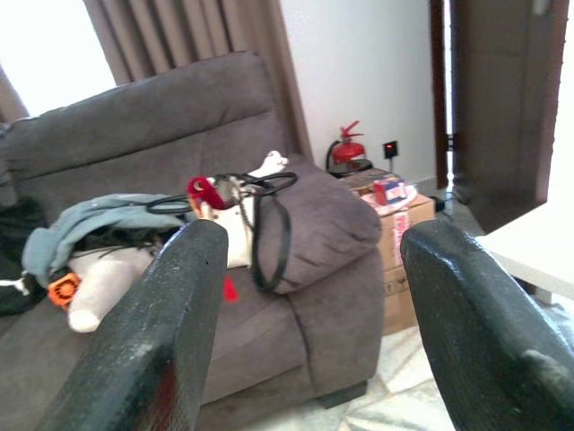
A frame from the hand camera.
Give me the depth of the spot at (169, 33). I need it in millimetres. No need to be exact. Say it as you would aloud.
one thousand three hundred thirty millimetres
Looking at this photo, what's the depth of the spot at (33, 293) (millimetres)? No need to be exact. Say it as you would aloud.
nine hundred seventy-one millimetres
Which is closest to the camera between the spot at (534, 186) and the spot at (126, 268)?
the spot at (126, 268)
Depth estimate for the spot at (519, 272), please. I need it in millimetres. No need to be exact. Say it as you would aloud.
eight hundred seventy-three millimetres
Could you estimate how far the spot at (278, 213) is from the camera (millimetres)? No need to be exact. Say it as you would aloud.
eight hundred seventy-five millimetres
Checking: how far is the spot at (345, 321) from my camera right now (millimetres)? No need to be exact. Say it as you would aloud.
eight hundred seventy-seven millimetres
